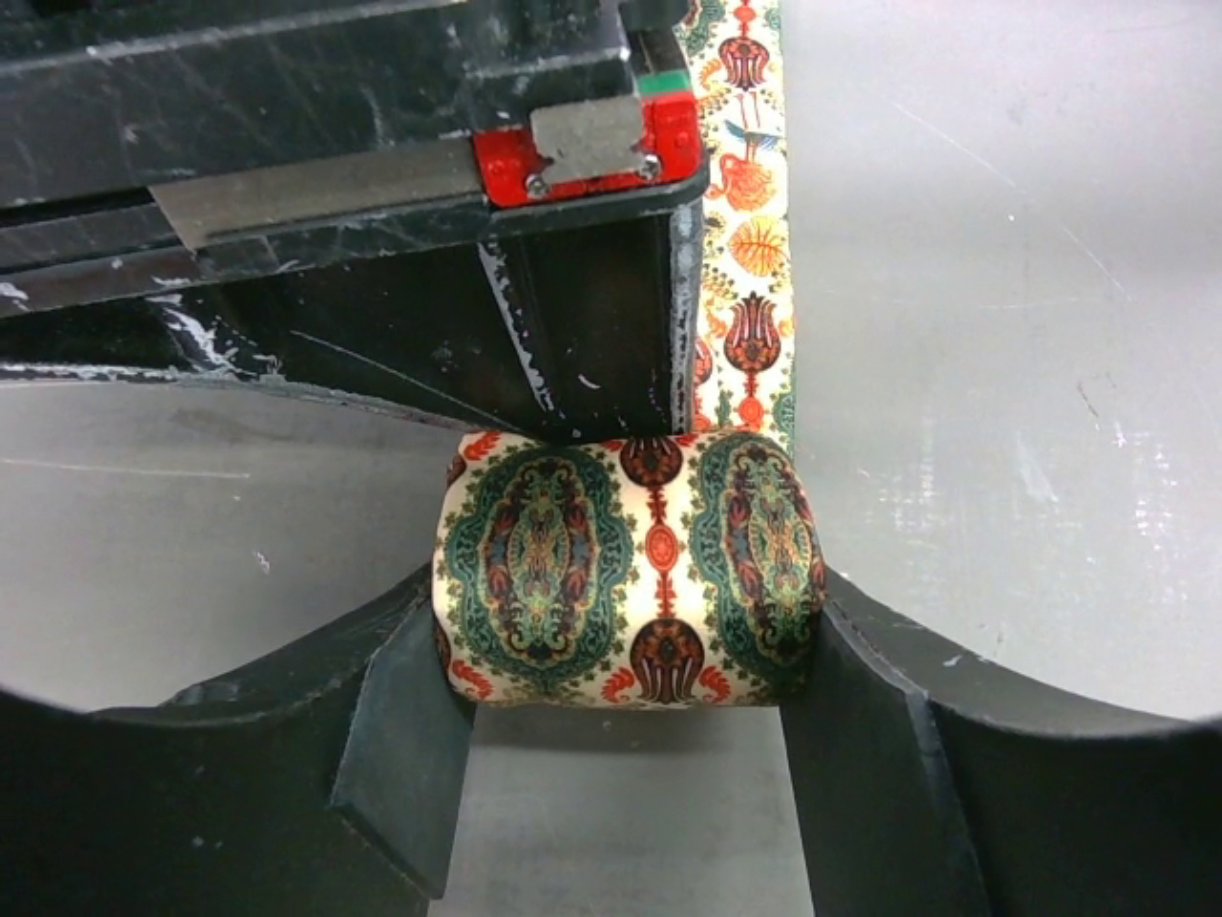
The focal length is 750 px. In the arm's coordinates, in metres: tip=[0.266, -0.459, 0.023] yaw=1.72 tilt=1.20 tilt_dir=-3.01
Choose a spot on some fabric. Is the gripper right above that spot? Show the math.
Fabric: at (638, 572)
Going straight down, the gripper lands at: (625, 555)
Error right in the image ≈ 0.001 m
Error up in the image ≈ -0.010 m
Image right, in the arm's axes = (cos(yaw), sin(yaw)) = (cos(1.72), sin(1.72)) = (-0.149, 0.989)
Image up, in the arm's axes = (-sin(yaw), cos(yaw)) = (-0.989, -0.149)
Move = error right × image right + error up × image up = 0.001 × (-0.149, 0.989) + (-0.010) × (-0.989, -0.149) = (0.010, 0.002) m
Goal = tip + move = (0.266, -0.459) + (0.010, 0.002) = (0.276, -0.457) m
Distance to move = √(0.010² + 0.002²) = 0.010 m
Lined up (within 0.02 m)? 0.010 < 0.02, so yes
